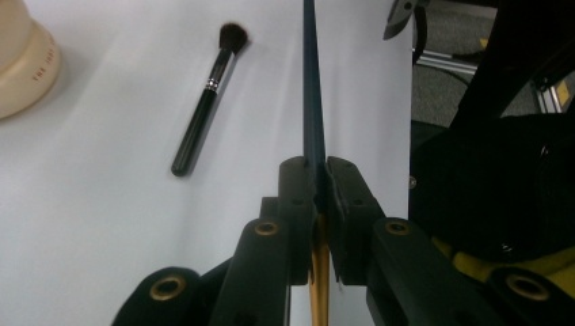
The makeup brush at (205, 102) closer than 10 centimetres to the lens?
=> nope
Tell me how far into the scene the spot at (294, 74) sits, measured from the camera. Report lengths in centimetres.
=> 26.2 centimetres
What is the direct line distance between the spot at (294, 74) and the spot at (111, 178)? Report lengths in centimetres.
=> 16.8 centimetres
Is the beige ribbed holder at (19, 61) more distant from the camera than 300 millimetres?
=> nope
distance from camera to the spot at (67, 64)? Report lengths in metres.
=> 0.248 metres
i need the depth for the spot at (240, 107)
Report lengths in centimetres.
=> 24.1 centimetres
